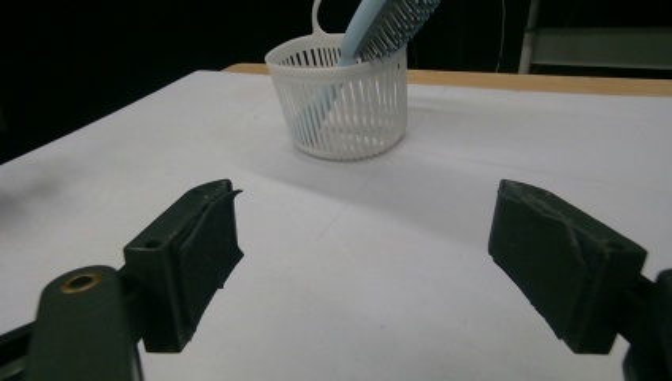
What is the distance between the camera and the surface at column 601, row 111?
Somewhere near 327 mm.
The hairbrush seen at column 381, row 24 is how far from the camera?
Close to 246 mm.
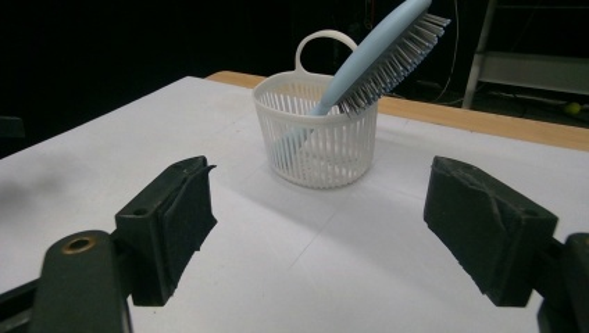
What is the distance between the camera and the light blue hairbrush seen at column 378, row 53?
Somewhere near 217 mm.
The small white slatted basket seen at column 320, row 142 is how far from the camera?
Close to 283 mm.
